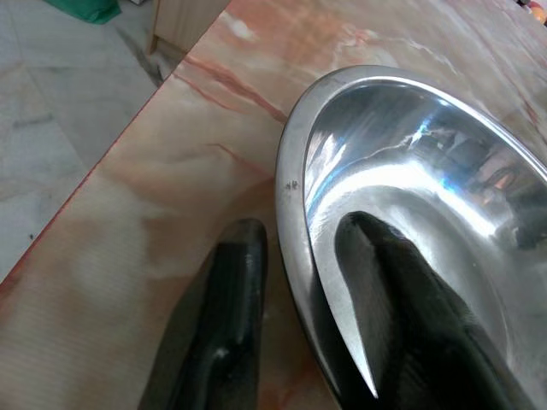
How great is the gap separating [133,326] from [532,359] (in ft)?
0.553

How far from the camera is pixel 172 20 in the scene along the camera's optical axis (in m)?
1.046

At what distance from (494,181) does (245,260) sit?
6.33 inches

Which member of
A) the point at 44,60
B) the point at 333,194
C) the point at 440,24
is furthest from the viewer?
the point at 44,60

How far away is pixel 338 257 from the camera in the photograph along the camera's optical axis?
0.107 meters

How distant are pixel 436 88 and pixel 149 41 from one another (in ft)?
3.873

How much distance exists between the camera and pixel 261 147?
0.156 m

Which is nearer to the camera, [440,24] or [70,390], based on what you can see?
[70,390]

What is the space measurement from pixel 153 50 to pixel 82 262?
1235mm

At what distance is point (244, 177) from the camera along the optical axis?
0.478 feet

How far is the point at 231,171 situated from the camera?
14.4 cm

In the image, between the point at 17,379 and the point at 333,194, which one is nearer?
the point at 17,379

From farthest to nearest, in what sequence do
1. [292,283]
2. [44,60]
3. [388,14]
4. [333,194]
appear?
1. [44,60]
2. [388,14]
3. [333,194]
4. [292,283]

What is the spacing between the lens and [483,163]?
176 millimetres

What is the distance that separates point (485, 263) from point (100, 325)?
177 mm

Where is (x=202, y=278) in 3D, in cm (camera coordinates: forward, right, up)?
(7.0, -1.5, -1.5)

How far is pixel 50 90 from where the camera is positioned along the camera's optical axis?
94.7 cm

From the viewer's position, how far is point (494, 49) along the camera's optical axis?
0.422 metres

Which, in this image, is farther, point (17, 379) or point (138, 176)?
point (138, 176)

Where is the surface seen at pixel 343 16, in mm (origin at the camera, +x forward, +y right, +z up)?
(262, 51, 144)

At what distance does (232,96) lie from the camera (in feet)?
0.524

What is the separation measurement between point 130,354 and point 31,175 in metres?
0.928

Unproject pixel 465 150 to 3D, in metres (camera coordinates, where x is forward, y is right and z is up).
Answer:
(0.175, 0.096, 0.028)
